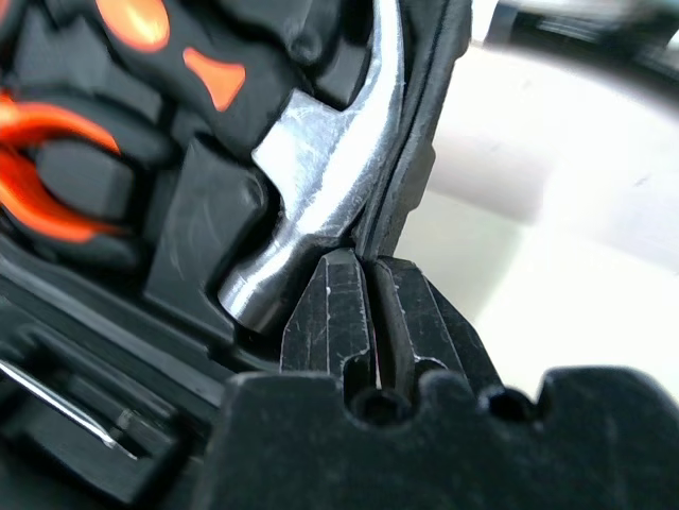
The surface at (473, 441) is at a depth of 5.3 cm.
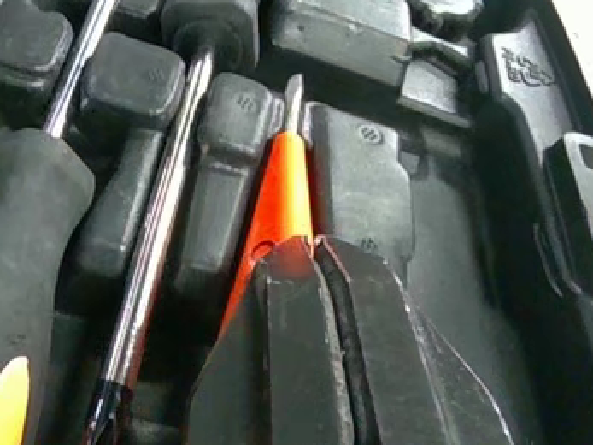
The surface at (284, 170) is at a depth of 11.8 cm.
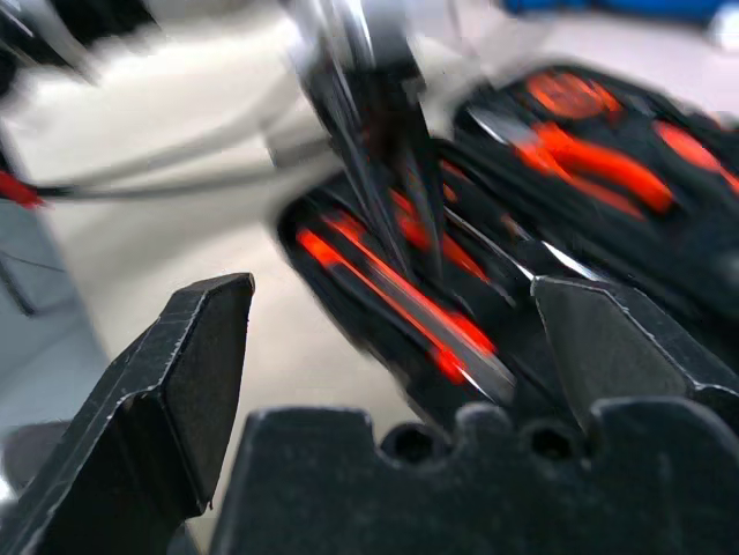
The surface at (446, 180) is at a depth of 27.1 cm.
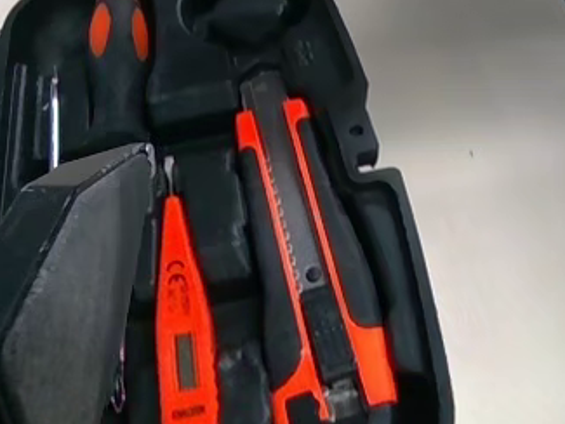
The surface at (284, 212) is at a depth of 23.1 cm.
